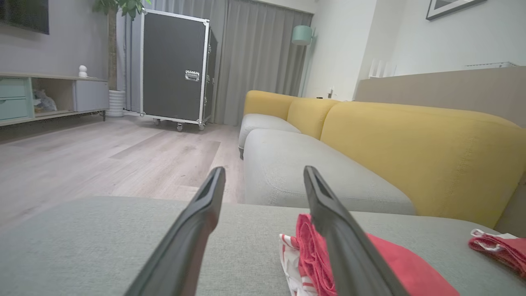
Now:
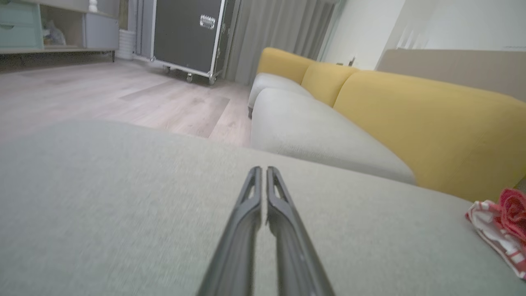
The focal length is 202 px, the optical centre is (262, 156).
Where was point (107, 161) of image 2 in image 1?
[95, 252]
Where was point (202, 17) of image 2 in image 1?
[187, 72]
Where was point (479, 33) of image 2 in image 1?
[441, 55]
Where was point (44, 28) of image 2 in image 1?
[35, 98]
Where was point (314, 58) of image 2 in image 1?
[296, 94]
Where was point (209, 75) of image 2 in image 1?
[199, 122]
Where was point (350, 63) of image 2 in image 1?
[329, 95]
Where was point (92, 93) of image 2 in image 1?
[83, 155]
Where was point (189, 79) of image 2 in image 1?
[179, 128]
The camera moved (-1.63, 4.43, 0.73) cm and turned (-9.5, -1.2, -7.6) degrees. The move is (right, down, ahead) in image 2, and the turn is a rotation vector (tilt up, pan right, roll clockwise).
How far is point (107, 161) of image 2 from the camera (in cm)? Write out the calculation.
Same point in image 1: (95, 252)
Lens distortion: too large to triangulate
Depth ~ 25.7 cm
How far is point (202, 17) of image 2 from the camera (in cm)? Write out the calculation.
Same point in image 1: (187, 72)
Lens distortion: small
Without the rotation = (187, 72) rotated by (9.5, 1.2, 7.6) degrees = (200, 20)
Parallax in y = 20 - 17 = 3 px, too small to triangulate
Depth ~ 209.2 cm
